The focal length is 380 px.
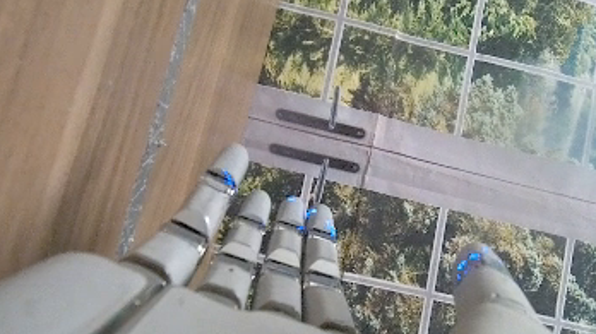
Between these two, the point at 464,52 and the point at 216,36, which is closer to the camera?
the point at 216,36

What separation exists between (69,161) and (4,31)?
5.8 centimetres

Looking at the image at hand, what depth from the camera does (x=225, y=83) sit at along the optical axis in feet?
1.317

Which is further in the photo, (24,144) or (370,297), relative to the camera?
(370,297)

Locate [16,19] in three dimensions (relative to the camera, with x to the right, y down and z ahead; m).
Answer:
(-0.093, -0.044, 0.147)

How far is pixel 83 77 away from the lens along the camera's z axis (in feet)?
0.613

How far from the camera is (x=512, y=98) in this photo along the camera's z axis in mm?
548

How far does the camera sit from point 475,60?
55.9cm

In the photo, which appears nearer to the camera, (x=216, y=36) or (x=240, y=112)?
(x=216, y=36)

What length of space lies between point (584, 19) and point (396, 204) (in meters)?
0.390

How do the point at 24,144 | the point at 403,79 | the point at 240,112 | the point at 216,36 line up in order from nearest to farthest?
the point at 24,144 → the point at 216,36 → the point at 240,112 → the point at 403,79

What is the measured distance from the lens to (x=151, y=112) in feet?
0.845

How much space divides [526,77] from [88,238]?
584 mm

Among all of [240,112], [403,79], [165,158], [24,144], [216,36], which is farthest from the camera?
[403,79]

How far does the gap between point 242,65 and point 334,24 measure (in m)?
0.186

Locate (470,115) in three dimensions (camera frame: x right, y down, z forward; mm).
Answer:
(252, -68, 546)

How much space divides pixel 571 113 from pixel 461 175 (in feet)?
0.627

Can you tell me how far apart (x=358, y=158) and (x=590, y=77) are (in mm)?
369

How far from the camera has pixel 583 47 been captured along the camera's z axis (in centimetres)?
55.8

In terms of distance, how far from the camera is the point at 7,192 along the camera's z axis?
15.6 centimetres

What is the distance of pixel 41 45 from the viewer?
16.0cm

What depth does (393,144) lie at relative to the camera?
1.766 feet

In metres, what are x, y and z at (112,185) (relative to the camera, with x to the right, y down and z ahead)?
(-0.102, 0.011, 0.228)
